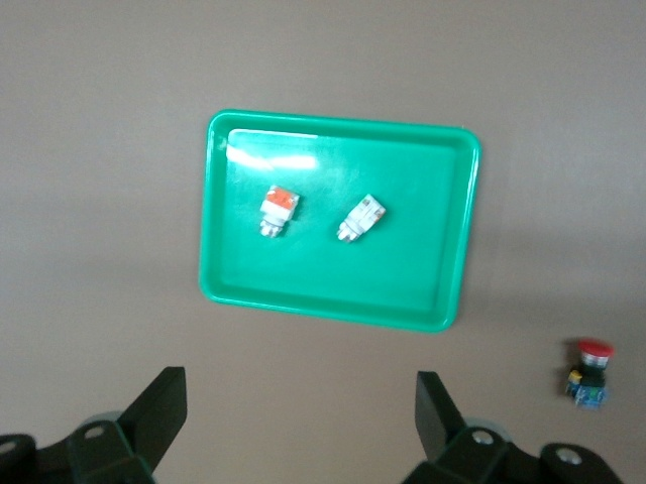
To line up with the green tray located at [434, 283], the gripper must shift right.
The depth of the green tray located at [434, 283] is 509 mm.
